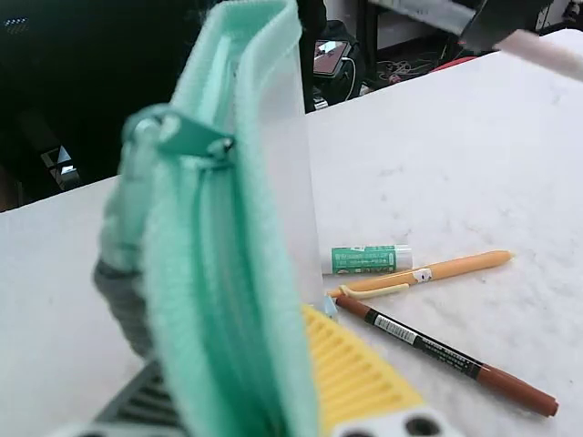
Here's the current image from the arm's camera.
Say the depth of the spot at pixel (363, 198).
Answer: 0.386 m
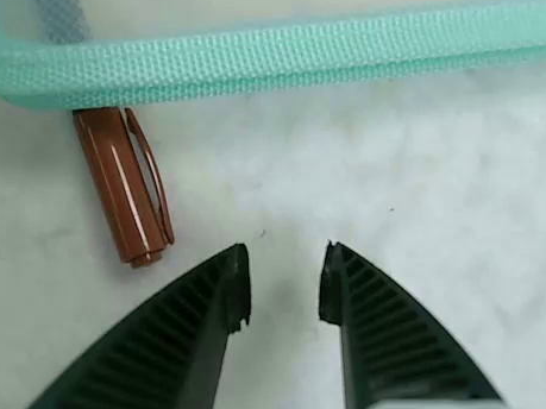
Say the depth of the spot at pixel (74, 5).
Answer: 0.157 m
